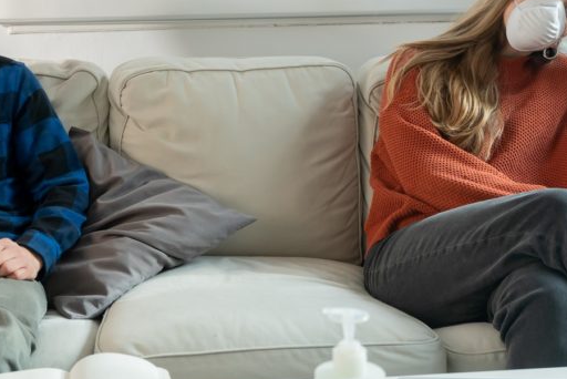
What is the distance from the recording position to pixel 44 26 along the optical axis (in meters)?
2.17

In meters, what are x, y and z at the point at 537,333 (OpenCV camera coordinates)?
(0.39, 0.22, 1.34)

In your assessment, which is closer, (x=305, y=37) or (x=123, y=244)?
(x=123, y=244)

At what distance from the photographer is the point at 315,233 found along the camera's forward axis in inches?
74.5

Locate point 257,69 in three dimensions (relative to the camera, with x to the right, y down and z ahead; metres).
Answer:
(-0.06, -0.28, 1.96)

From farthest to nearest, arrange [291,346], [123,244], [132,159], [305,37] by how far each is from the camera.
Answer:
[305,37], [132,159], [123,244], [291,346]

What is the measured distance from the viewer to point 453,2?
7.61 feet

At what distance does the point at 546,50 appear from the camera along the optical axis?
1.87m

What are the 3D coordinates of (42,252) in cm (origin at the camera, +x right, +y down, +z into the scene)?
(-45, 12, 151)

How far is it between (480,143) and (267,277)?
1.64 ft

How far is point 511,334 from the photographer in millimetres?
1378

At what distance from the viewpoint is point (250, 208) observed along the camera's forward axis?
185cm

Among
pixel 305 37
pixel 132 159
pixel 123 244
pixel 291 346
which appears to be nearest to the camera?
pixel 291 346

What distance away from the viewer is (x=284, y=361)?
4.39 ft

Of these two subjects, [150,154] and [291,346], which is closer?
[291,346]

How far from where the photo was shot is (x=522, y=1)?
178 cm

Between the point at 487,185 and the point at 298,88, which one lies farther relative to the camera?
the point at 298,88

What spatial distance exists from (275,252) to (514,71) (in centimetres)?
65

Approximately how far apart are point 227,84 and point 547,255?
2.78ft

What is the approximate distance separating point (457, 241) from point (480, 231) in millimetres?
46

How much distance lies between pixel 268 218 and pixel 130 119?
1.29 ft

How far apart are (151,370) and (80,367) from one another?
0.27ft

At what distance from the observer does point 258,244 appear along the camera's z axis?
187cm
